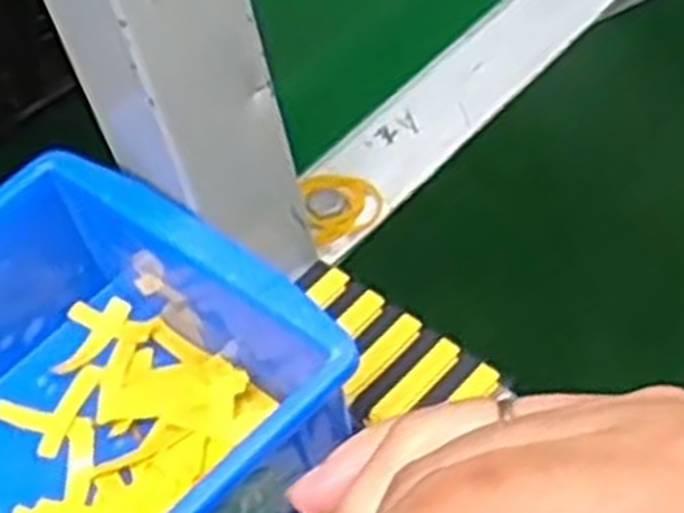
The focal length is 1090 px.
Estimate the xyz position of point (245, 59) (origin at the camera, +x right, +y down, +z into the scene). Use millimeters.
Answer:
(-26, -57, 332)

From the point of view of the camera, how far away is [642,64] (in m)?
0.446

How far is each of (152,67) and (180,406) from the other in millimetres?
110

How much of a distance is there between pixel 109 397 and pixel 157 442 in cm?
2.9

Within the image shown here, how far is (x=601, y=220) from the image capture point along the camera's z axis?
0.398 m

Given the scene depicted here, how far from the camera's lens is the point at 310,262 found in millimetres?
391

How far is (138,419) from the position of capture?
0.361m

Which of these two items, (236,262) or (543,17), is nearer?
(236,262)

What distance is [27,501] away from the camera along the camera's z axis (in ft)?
1.159

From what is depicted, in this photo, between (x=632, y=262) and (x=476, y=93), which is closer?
(x=632, y=262)

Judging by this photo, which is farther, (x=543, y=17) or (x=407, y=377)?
(x=543, y=17)

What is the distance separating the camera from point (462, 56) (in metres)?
0.468

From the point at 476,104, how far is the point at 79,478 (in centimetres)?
21.4

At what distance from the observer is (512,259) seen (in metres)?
0.396

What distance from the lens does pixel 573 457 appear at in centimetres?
16.1

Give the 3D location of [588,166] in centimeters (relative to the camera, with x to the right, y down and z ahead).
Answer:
(9.5, -3.5, 41.3)

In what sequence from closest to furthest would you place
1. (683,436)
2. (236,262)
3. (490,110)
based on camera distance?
(683,436) → (236,262) → (490,110)

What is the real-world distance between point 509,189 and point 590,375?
0.277 feet

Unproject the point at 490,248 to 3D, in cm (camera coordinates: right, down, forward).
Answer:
(5.5, -0.3, 39.8)

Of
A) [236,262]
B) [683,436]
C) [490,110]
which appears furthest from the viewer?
[490,110]

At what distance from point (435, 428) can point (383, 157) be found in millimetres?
254

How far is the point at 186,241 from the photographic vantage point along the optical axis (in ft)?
1.096

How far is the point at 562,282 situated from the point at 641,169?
5.8 centimetres
